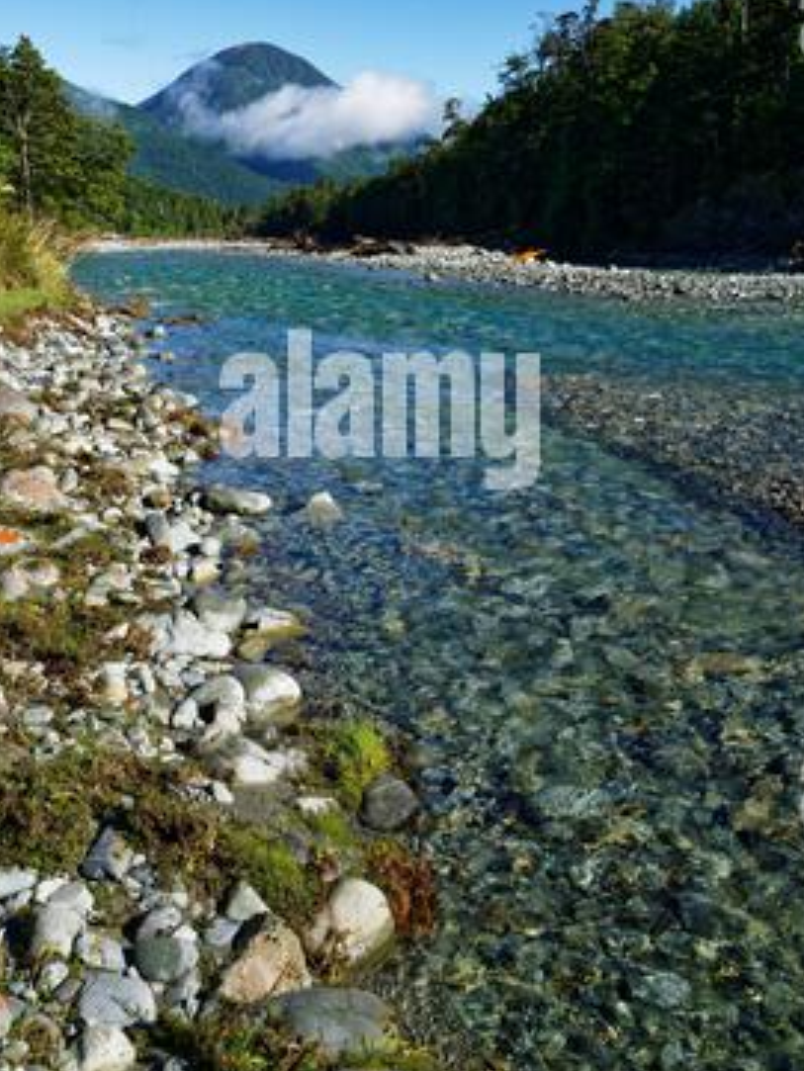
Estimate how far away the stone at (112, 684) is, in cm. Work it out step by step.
Opposite edges: (112, 662), (116, 706)
Real span ≈ 29.3 cm
Span in the image = √((116 - 112)² + (706 - 662)²) = 44 px
Focal length ≈ 1100 px
Distance = focal length · real span / span in the image = 1100 · 29.3 / 44 = 732.5 cm
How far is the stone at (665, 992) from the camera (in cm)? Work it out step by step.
Opposite edges: (633, 990), (690, 990)
Real span ≈ 26.4 cm
Span in the image = 690 - 633 = 57 px
Distance = focal length · real span / span in the image = 1100 · 26.4 / 57 = 509.5 cm
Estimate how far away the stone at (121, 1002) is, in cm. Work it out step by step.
Opposite edges: (76, 1003), (156, 1002)
Real span ≈ 33.2 cm
Span in the image = √((156 - 76)² + (1003 - 1002)²) = 80 px
Distance = focal length · real span / span in the image = 1100 · 33.2 / 80 = 456.5 cm
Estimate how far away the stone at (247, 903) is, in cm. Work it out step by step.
Opposite edges: (237, 883), (267, 914)
Real span ≈ 20.8 cm
Span in the image = √((267 - 237)² + (914 - 883)²) = 43 px
Distance = focal length · real span / span in the image = 1100 · 20.8 / 43 = 532.1 cm
